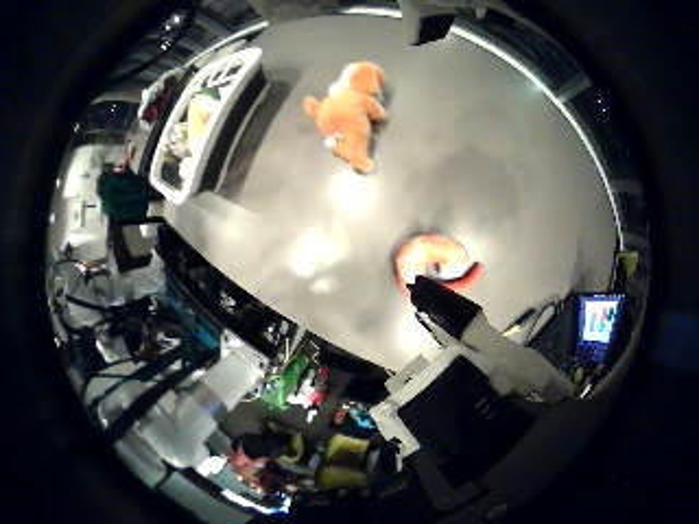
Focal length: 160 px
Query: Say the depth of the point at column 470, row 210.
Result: 24.5 centimeters
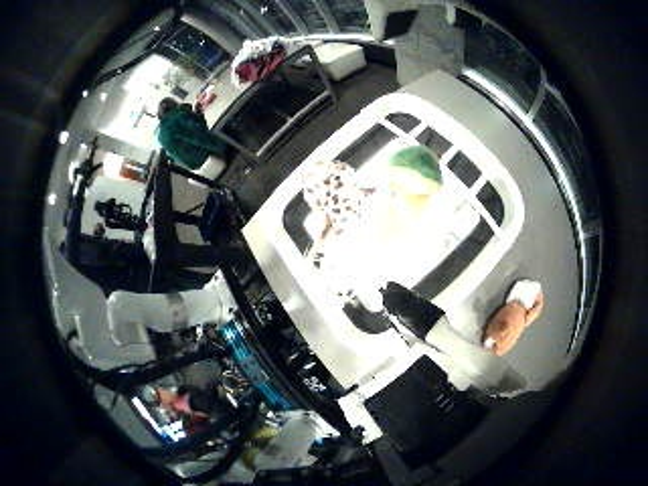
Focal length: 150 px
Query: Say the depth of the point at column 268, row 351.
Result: 34.1 centimeters
